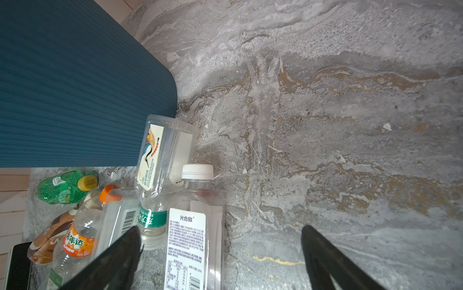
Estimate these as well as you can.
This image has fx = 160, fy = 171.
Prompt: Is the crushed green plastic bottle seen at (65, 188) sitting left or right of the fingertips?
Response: left

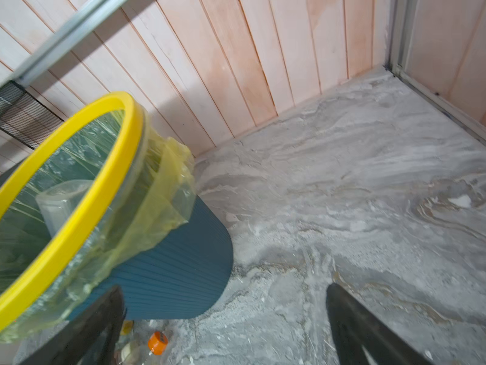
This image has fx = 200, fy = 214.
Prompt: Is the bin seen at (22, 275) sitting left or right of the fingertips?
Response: left

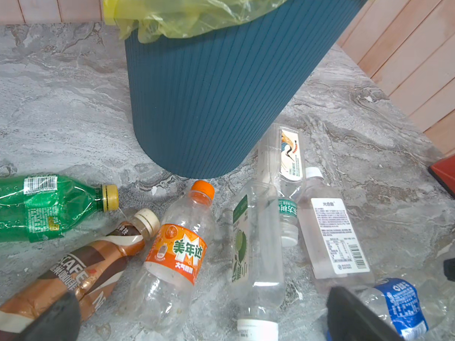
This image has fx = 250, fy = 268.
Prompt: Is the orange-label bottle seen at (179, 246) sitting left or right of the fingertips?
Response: left

